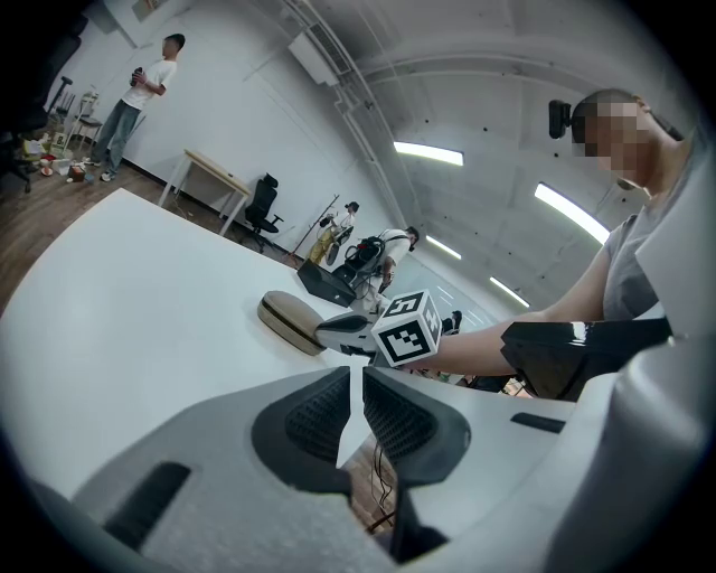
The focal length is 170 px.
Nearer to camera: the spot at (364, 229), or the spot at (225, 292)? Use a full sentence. Of the two, the spot at (364, 229) and the spot at (225, 292), the one nearest the camera is the spot at (225, 292).
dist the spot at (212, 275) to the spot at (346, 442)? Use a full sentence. In the real scene, the spot at (212, 275) and the spot at (346, 442) are separated by 38.2 cm, point to point.
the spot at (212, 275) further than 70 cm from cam no
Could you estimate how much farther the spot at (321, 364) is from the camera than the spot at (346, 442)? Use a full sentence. Relative to the spot at (346, 442), the spot at (321, 364) is further back by 12.9 cm.
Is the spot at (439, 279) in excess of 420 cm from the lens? yes
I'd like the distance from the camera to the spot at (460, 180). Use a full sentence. From where the picture was taken, the spot at (460, 180) is about 294.0 cm away.
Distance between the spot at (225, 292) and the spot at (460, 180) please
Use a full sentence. The actual distance between the spot at (225, 292) and the spot at (460, 180) is close to 422.9 cm.
